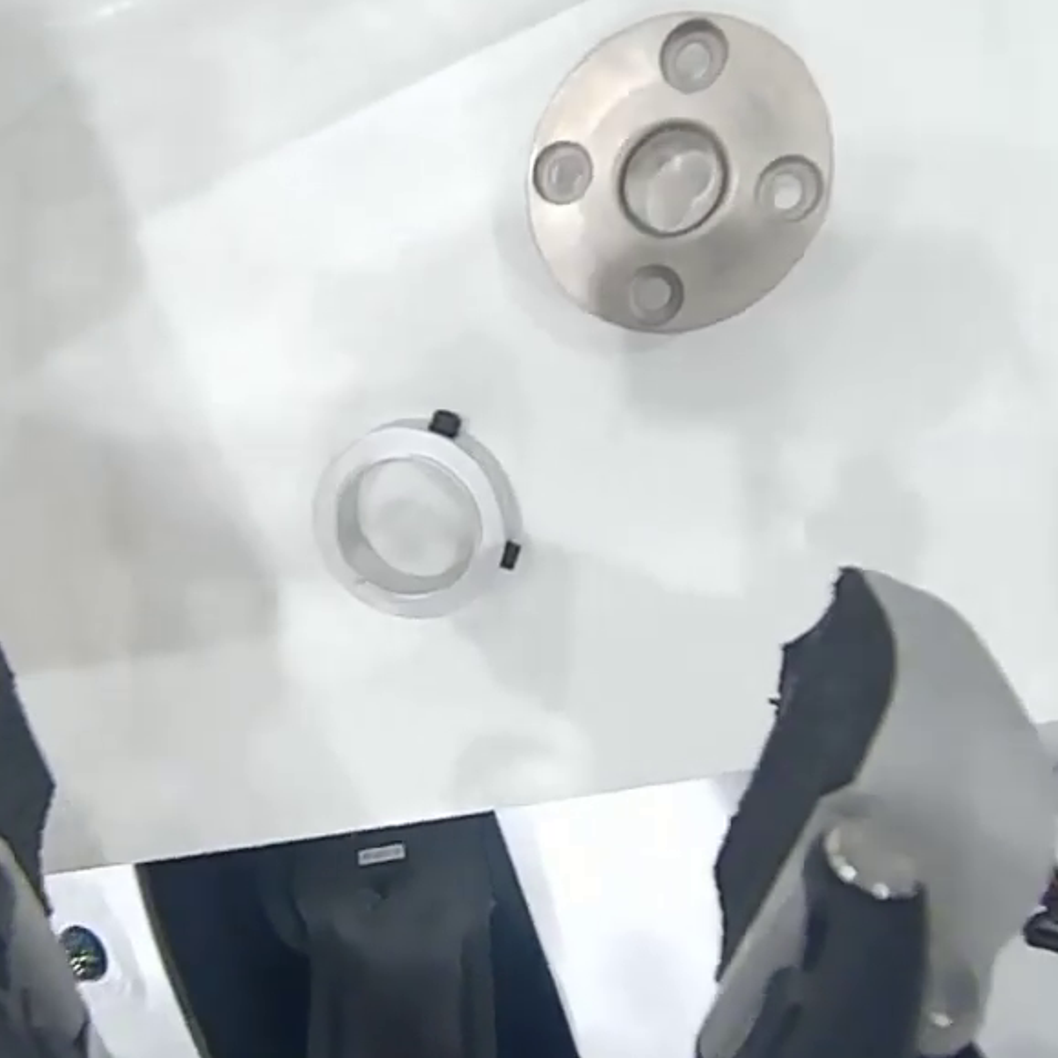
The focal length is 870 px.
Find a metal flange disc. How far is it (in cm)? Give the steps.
Pixel: (682, 172)
Endpoints: (564, 287), (795, 56)
Span in the image = sqrt((795 - 564)^2 + (287 - 56)^2) = 327 px
Physical span: about 5.7 cm
Depth = focal length * physical span / span in the image = 870 * 5.7 / 327 = 15.2 cm
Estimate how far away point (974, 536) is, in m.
0.190
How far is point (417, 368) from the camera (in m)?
0.214
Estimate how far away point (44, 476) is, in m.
0.259
